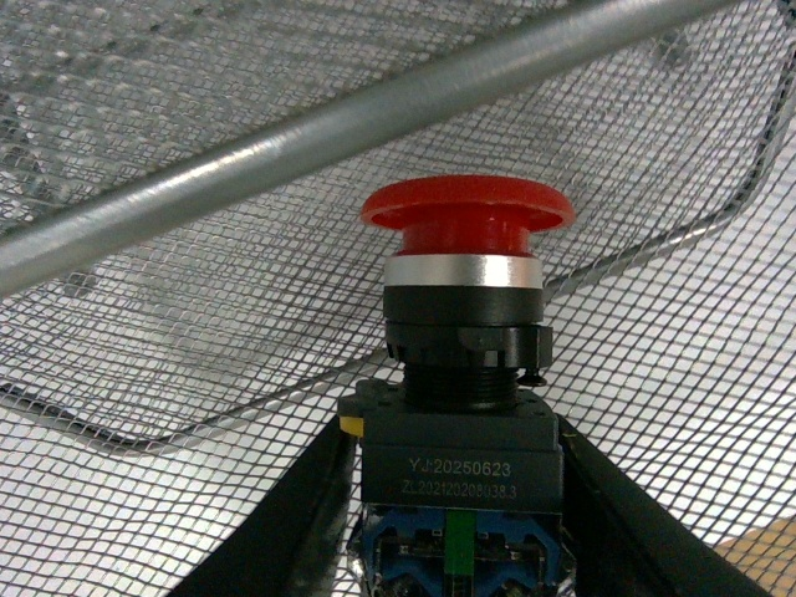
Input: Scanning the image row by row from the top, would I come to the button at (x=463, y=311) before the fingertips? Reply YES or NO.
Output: YES
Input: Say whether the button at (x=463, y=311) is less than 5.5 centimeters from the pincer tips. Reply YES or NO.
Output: YES
